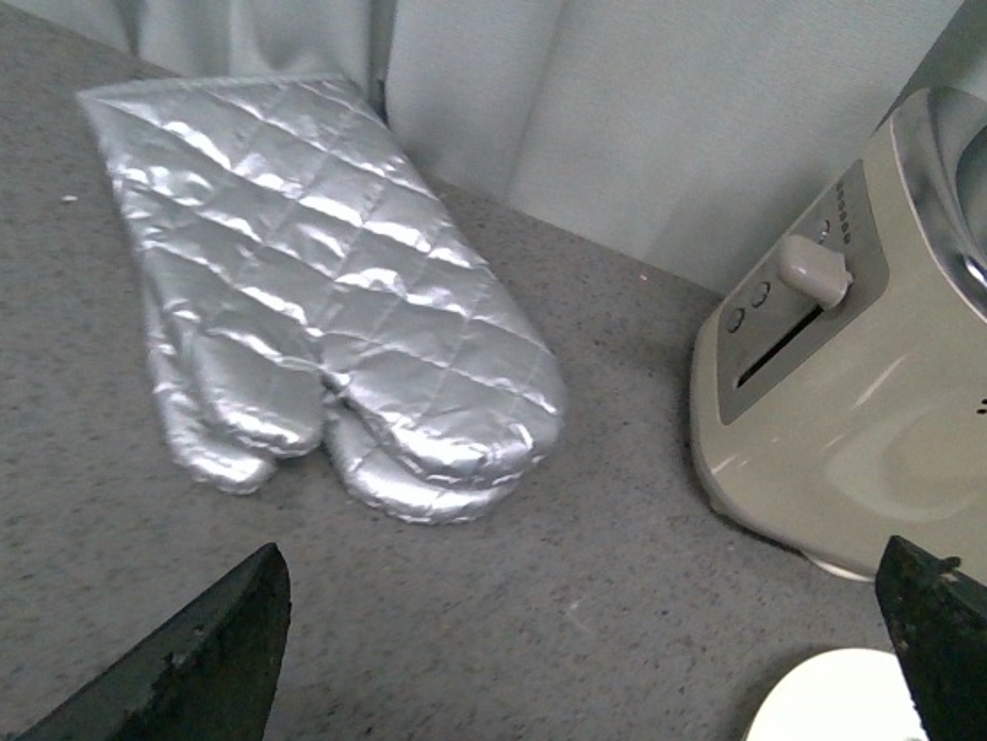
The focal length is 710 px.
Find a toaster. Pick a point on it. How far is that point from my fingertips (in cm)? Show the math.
Where the fingertips would meet: at (583, 564), depth ≈ 10.2 cm
Toaster: at (885, 385), depth ≈ 27.5 cm
Ahead = object depth - fingertip depth = 27.5 - 10.2 = 17.3 cm
Right of the fingertips ≈ 13.6 cm
Down from the fingertips ≈ -3.8 cm
Straight-line distance = sqrt(ahead^2 + right^2 + down^2) = sqrt(17.3^2 + 13.6^2 + (-3.8)^2) = 22.3 cm
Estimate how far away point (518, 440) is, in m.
0.30
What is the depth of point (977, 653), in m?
0.08
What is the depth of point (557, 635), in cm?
31.5
